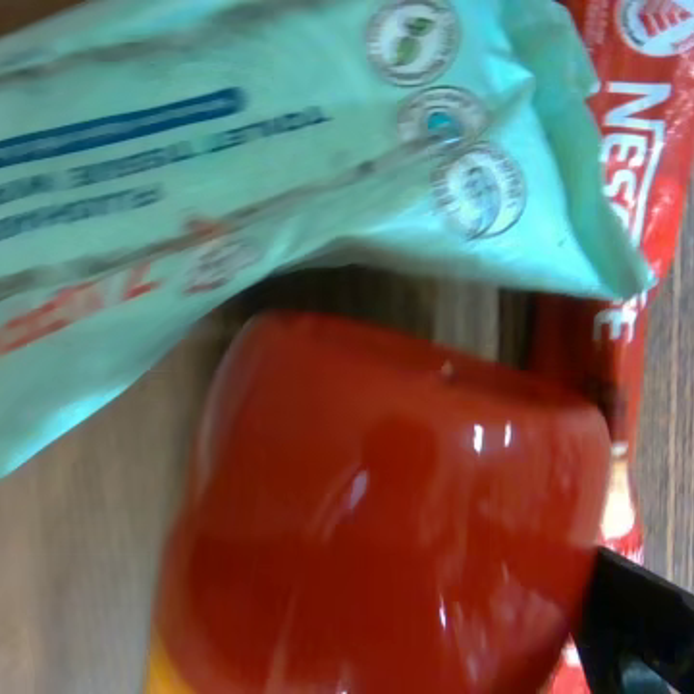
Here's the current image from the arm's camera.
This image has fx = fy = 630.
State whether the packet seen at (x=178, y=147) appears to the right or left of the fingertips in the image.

left

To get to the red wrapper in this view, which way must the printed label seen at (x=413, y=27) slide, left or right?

right

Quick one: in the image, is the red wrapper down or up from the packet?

up

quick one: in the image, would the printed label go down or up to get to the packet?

down

